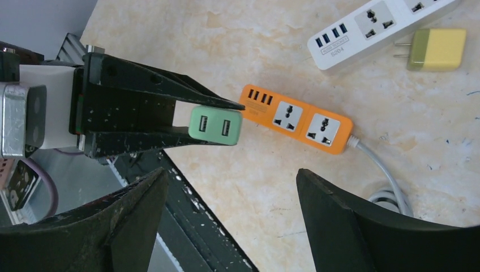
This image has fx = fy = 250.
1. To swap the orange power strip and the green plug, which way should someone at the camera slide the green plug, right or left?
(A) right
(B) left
(A) right
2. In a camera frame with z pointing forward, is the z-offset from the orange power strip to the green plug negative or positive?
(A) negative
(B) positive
(A) negative
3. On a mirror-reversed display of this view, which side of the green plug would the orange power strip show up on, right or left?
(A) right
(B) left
(B) left
